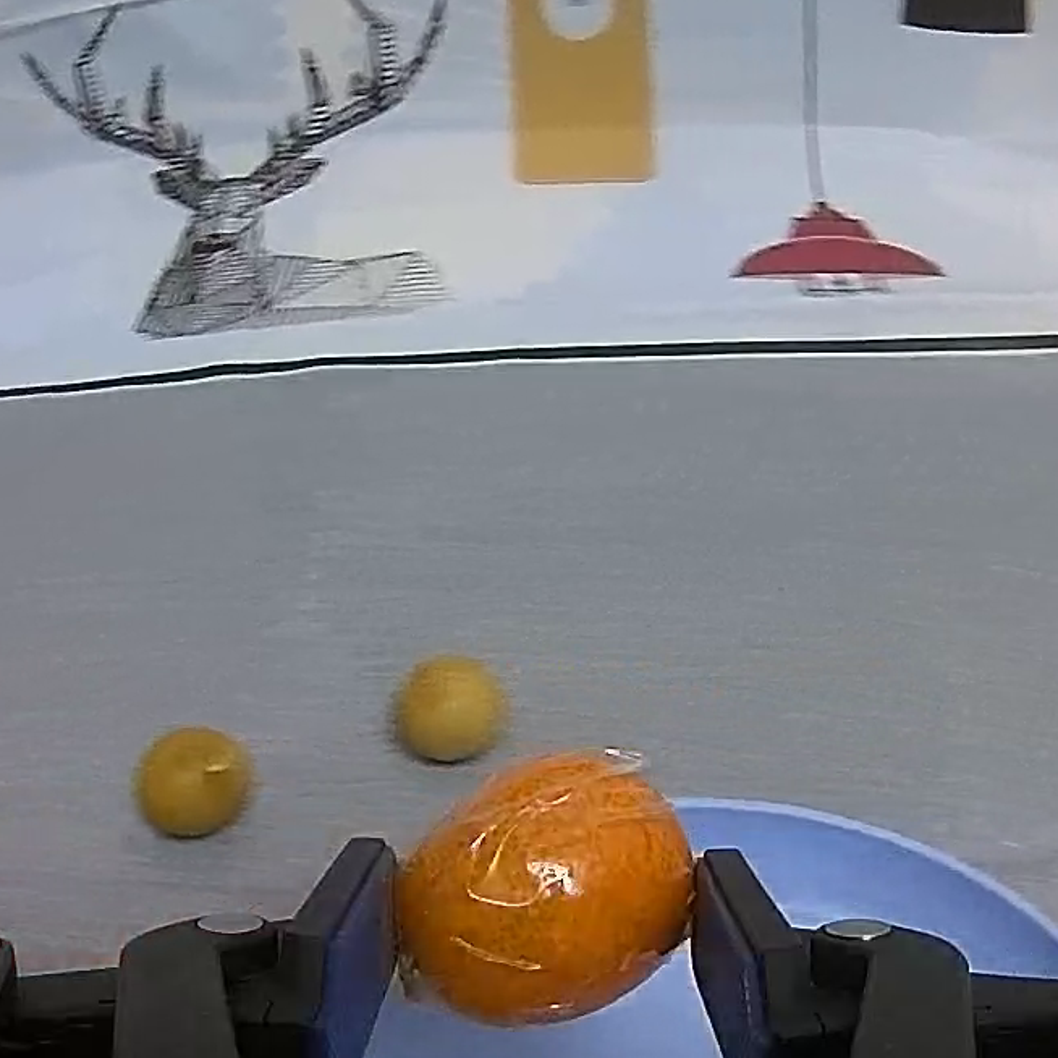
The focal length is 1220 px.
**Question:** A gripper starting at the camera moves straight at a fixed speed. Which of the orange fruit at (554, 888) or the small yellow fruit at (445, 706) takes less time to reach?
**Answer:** The orange fruit.

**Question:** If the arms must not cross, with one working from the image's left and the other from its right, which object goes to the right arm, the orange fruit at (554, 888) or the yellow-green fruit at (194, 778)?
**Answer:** The orange fruit.

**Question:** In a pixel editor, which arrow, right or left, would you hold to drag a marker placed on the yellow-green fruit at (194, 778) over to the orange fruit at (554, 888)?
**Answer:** Right.

